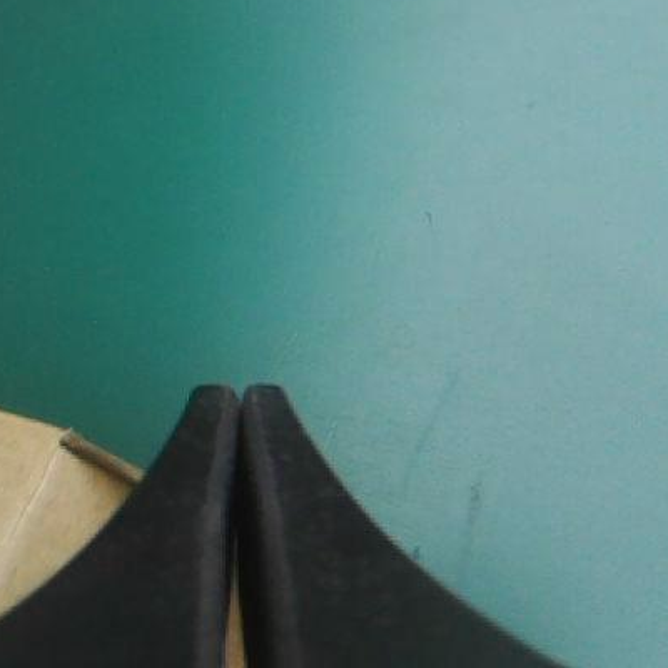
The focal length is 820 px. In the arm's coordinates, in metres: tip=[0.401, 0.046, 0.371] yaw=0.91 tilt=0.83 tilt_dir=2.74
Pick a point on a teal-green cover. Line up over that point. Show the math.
Teal-green cover: pixel (363, 117)
Spot straight below the gripper: (399, 562)
Offset right in the picture ~ -0.005 m
Offset up in the picture ~ 0.243 m
Picture right, in the arm's axes = (cos(yaw), sin(yaw)) = (cos(0.91), sin(0.91)) = (0.614, 0.790)
Picture up, in the arm's axes = (-sin(yaw), cos(yaw)) = (-0.790, 0.614)
Move = offset right * picture right + offset up * picture up = -0.005 * (0.614, 0.790) + 0.243 * (-0.790, 0.614) = (-0.195, 0.145) m
New position = tip + move = (0.401, 0.046) + (-0.195, 0.145) = (0.206, 0.191) m
Distance to move = sqrt((-0.195)**2 + 0.145**2) = 0.243 m
Lined up before moving (within 0.02 m)? 0.243 >= 0.02, so no
